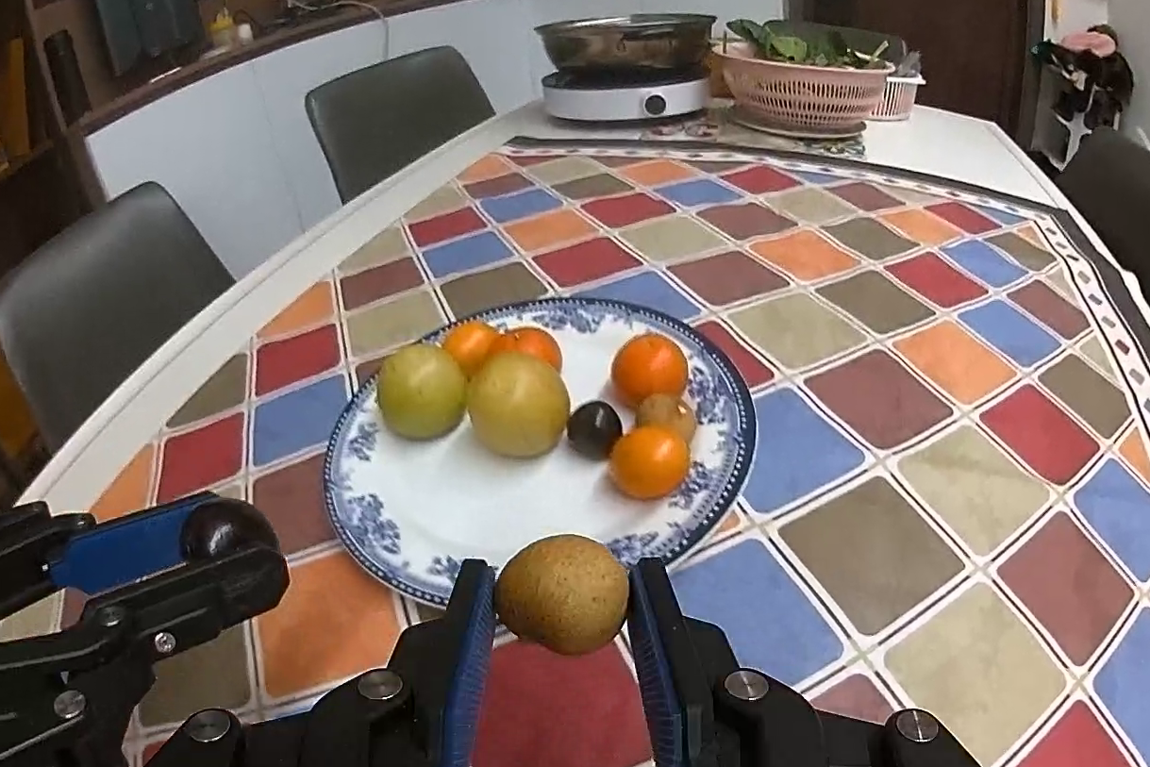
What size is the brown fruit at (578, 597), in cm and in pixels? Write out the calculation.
True size ≈ 2.6 cm
Endpoints: (503, 567), (625, 617)
Size in pixels = √((625 - 503)² + (617 - 567)²) = 132 px
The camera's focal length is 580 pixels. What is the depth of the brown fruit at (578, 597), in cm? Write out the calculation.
Depth = focal length · true size / size in pixels = 580 · 2.6 / 132 = 11.4 cm
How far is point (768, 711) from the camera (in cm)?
7.1
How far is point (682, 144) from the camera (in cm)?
63.6
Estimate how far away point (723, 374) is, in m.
0.30
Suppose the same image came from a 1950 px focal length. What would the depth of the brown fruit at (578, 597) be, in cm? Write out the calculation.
Depth = focal length · true size / size in pixels = 1950 · 2.6 / 132 = 38.4 cm
